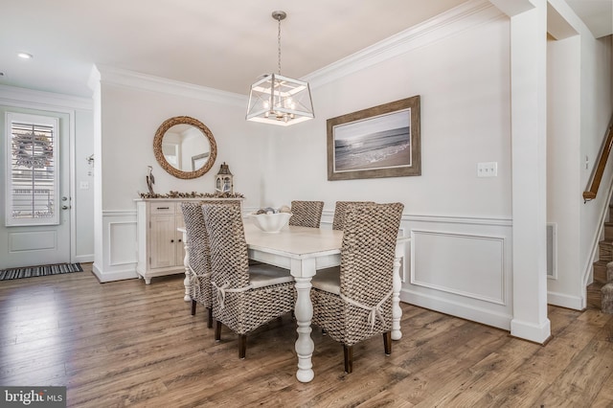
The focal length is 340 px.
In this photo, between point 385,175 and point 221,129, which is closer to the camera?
point 385,175

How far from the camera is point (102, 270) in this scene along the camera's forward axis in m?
4.12

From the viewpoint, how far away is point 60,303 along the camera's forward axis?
327cm

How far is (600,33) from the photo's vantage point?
124 inches

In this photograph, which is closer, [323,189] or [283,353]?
[283,353]

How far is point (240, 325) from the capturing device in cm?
206

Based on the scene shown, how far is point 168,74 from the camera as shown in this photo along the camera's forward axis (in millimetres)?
4223

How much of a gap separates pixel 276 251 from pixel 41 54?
11.9 ft

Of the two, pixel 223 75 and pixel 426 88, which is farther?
pixel 223 75

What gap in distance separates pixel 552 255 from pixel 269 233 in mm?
2536

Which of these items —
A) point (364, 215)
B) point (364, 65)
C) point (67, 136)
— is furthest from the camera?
point (67, 136)

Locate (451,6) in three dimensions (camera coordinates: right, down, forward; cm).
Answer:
(116, -158, 274)

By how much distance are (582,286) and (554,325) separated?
0.63 m

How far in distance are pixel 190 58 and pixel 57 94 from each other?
2.67 metres

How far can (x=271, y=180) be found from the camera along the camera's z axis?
5211mm

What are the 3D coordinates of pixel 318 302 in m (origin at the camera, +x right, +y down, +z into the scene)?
(0.07, 0.59, 2.05)

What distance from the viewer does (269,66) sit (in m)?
3.99

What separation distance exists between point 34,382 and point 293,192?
3362 millimetres

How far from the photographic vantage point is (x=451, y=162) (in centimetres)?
292

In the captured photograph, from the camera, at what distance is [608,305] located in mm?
2840

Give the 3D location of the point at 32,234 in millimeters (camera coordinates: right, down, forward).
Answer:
(-3931, 432, 4914)

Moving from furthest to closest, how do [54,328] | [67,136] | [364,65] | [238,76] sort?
[67,136]
[238,76]
[364,65]
[54,328]

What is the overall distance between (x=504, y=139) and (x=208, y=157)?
367 cm
